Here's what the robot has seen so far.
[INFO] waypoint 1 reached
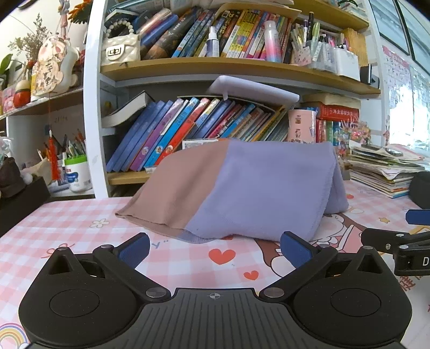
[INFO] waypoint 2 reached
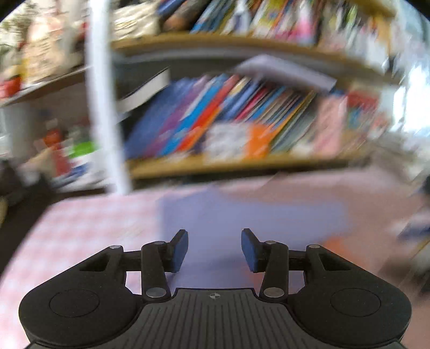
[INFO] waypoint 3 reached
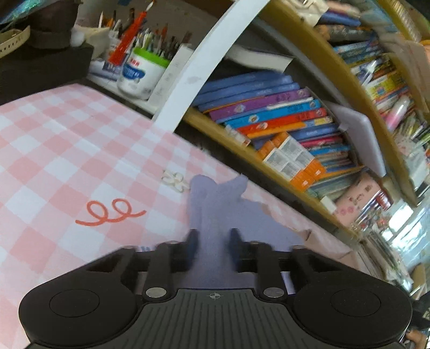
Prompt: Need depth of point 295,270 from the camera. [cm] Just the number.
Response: 7.7

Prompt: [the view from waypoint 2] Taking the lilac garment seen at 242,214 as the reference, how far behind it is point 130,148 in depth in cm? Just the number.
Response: 12.5

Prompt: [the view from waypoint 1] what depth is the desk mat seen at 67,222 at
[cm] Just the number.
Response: 31.2

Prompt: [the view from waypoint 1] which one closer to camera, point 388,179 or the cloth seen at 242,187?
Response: cloth seen at 242,187

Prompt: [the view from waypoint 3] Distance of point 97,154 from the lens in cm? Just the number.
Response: 18.1

